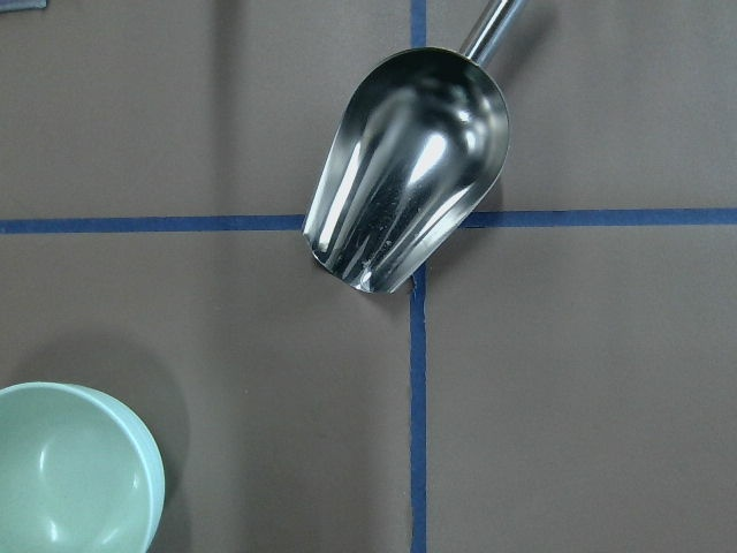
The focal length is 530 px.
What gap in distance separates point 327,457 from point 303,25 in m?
0.286

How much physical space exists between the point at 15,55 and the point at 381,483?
0.391 m

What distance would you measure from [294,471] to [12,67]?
345 millimetres

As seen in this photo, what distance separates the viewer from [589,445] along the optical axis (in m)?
0.330

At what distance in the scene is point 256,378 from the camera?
35.2 cm

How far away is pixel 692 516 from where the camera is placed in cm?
32.2

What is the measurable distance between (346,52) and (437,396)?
0.233m

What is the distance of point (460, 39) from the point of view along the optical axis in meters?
0.346

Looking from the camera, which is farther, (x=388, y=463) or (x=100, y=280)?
(x=100, y=280)

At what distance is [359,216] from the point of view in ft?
1.085

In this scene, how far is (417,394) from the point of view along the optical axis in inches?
13.42

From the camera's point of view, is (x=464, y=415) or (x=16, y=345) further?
(x=16, y=345)

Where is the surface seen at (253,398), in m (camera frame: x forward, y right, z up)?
(0.351, -0.077, -0.081)

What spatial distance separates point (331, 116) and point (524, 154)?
12.8 centimetres

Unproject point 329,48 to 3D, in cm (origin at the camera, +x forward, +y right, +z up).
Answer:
(35.5, -2.7, 15.0)

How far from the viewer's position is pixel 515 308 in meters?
0.337

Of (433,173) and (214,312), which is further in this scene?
(214,312)

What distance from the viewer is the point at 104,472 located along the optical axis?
358 millimetres

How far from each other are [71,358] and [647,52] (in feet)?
1.408

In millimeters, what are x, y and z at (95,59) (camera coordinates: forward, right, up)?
(371, -192, 151)

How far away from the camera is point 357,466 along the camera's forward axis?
34.3cm
